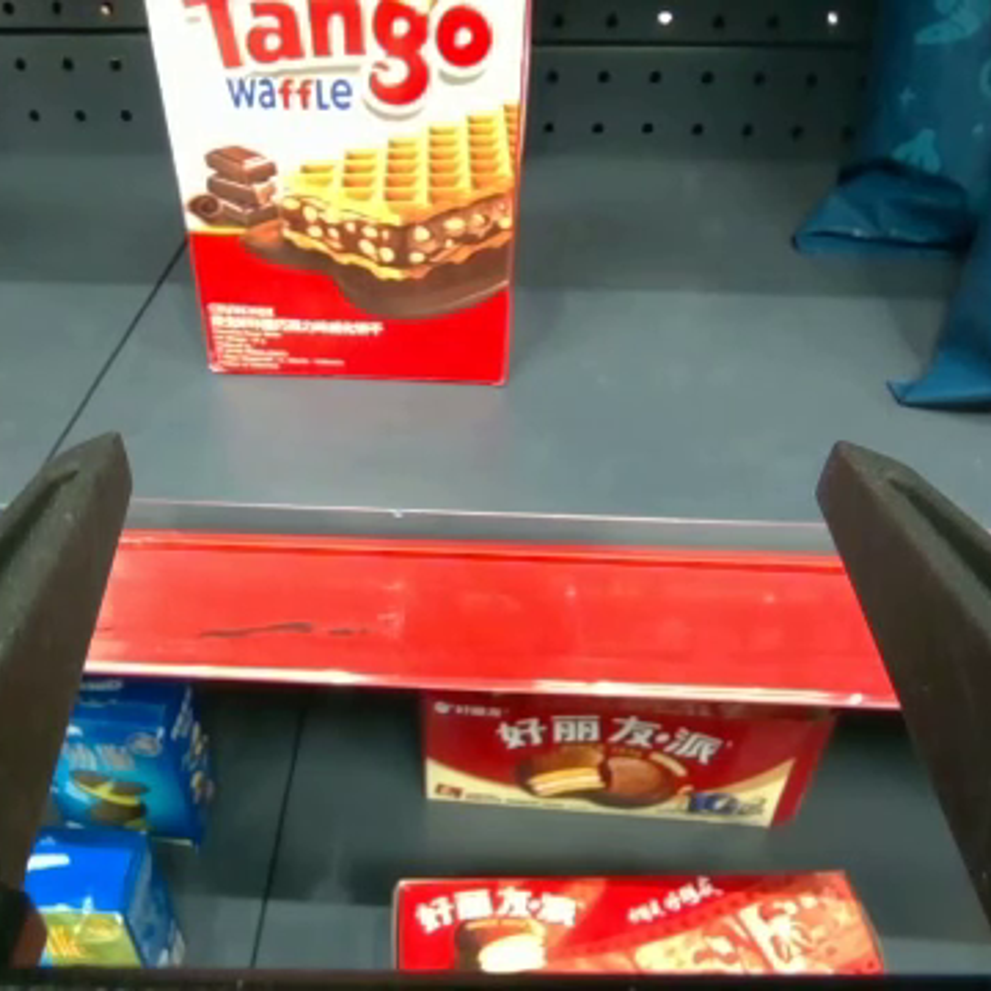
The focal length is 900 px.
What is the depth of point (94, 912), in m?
0.46
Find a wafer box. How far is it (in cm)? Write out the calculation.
Position in the image: (345, 100)
Opposite edges: (180, 191), (516, 191)
Size in the image = 516 - 180 = 336 px
Real size ≈ 10.3 cm
Depth = focal length · real size / size in the image = 900 · 10.3 / 336 = 27.6 cm
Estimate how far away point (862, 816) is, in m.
0.63
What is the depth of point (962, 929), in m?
0.57
